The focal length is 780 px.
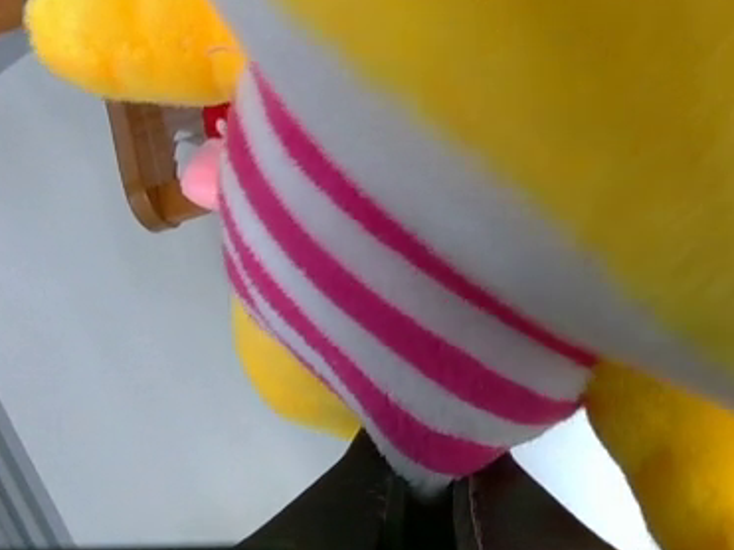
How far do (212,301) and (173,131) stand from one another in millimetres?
164

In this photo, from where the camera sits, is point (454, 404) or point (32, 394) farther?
point (32, 394)

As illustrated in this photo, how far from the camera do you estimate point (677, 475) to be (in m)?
0.087

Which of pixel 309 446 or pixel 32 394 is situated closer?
pixel 309 446

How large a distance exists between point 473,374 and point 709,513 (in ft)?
0.109

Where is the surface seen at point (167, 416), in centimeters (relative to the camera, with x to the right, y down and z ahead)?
(-14.1, 10.1, 55.7)

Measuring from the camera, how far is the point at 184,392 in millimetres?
556

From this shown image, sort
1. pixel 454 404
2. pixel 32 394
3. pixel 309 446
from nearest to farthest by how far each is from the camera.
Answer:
pixel 454 404 < pixel 309 446 < pixel 32 394

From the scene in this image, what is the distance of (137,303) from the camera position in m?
0.572

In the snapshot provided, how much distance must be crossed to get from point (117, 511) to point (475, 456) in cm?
52.9

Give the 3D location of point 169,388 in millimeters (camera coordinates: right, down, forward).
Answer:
(-140, 82, 559)

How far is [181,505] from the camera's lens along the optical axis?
1.797 feet

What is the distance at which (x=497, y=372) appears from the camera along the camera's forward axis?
81 mm

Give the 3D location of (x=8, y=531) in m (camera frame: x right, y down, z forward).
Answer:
(-0.272, 0.196, 0.597)

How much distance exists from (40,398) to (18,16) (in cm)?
37.8

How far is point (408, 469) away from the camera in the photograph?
0.096 metres

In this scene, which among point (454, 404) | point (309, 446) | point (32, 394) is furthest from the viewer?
point (32, 394)

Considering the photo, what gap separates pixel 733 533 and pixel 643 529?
0.435 metres

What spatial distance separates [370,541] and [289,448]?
46.8 cm

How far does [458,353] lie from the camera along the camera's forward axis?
8.0 cm

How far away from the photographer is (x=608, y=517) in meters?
0.480

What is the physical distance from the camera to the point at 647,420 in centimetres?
8.7
